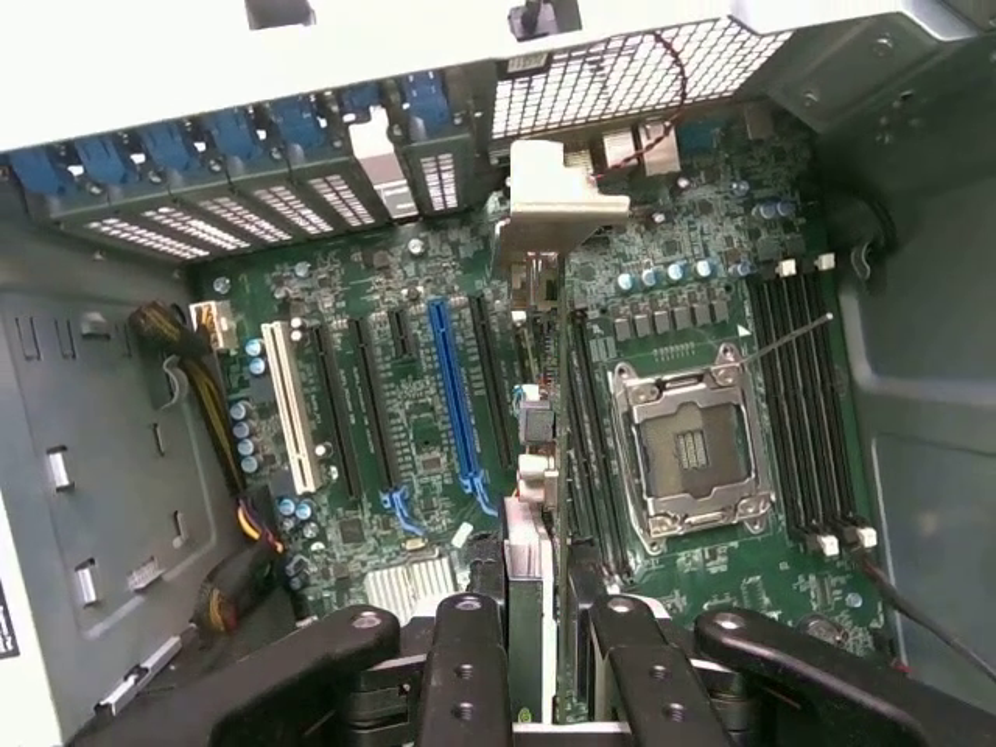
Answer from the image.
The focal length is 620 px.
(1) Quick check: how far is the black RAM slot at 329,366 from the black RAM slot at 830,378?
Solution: 0.258 m
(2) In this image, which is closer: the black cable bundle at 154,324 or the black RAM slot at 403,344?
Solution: The black cable bundle
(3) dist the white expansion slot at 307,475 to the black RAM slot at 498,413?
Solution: 0.099 m
